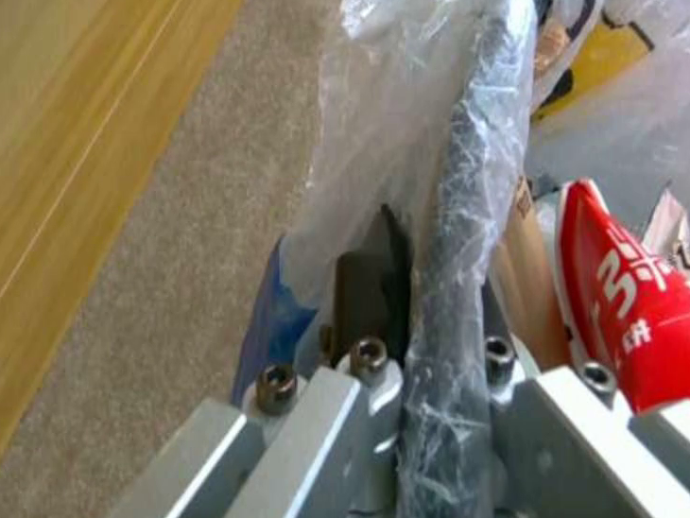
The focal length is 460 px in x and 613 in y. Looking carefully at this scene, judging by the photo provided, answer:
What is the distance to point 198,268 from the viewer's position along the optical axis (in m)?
0.442

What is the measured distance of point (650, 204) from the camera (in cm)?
18.1

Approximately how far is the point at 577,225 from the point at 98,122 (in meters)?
0.388

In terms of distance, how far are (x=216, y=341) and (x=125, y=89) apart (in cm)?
18.7

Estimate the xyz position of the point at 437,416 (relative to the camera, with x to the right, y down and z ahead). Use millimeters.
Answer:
(18, 23, 90)

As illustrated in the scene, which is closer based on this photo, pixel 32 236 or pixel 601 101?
pixel 601 101

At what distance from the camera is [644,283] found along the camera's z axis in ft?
0.356

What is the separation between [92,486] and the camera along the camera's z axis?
0.372 metres

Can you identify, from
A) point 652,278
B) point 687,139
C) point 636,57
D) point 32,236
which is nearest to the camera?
point 652,278

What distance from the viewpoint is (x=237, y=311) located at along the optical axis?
16.99 inches

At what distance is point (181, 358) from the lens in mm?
412

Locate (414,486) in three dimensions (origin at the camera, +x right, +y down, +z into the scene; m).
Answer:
(0.013, 0.033, 0.089)

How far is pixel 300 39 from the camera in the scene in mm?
555

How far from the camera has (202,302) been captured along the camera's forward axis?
1.414ft

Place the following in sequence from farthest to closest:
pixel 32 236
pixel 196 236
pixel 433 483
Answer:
pixel 196 236
pixel 32 236
pixel 433 483

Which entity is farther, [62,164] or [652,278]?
[62,164]

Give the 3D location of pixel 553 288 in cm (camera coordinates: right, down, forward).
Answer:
(6.3, 0.7, 13.8)

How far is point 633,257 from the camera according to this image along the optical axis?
0.116 meters

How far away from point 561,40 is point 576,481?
0.089 m

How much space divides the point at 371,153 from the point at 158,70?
38.3 centimetres

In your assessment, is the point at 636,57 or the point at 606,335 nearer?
the point at 606,335

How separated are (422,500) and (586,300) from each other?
6.7 centimetres

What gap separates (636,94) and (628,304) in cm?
7.8
